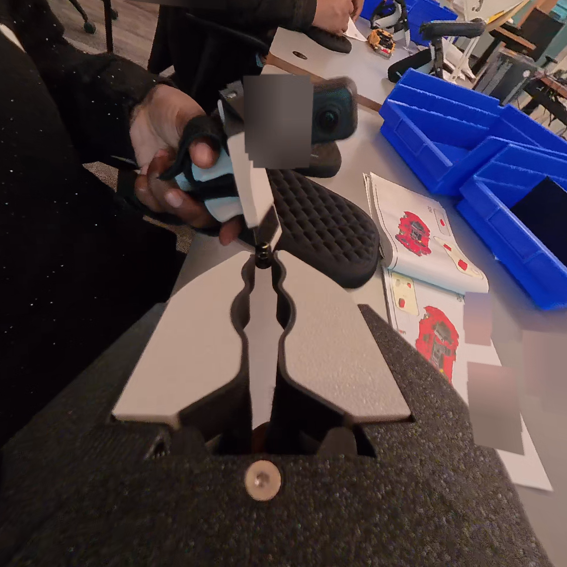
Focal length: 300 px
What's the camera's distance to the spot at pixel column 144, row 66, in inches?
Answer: 71.1 inches.
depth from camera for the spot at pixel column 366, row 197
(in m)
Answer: 0.413 meters, roughly.
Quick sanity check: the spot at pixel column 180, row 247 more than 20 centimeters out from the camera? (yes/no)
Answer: Yes.
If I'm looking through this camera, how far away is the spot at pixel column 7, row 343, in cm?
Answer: I'd estimate 17.4 centimeters.
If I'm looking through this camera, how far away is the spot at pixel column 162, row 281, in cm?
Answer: It's 23.9 centimeters away.
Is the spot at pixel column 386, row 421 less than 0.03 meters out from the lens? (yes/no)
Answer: No.
